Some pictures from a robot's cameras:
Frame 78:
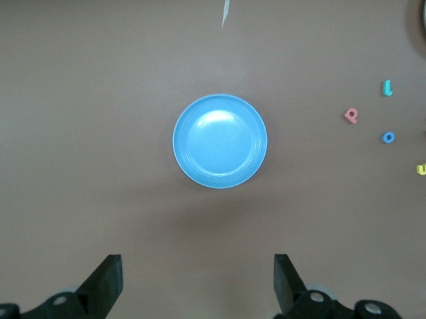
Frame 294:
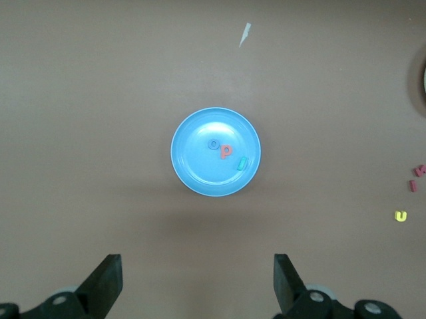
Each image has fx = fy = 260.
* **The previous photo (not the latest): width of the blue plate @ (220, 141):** 19.9cm
